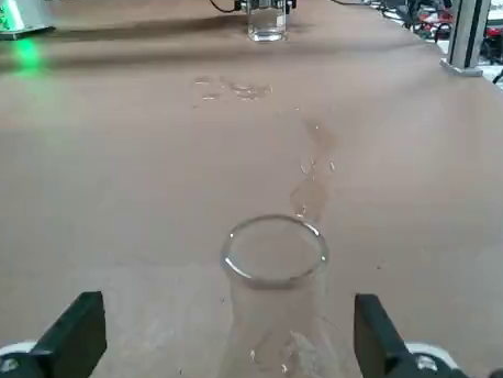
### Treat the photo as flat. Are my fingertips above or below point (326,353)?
above

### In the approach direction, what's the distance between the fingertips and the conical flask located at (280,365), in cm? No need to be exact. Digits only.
10

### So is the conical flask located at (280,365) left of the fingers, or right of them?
right

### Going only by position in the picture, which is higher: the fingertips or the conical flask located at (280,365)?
the fingertips

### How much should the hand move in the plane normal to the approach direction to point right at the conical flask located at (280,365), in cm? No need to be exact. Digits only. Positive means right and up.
(2, -9)

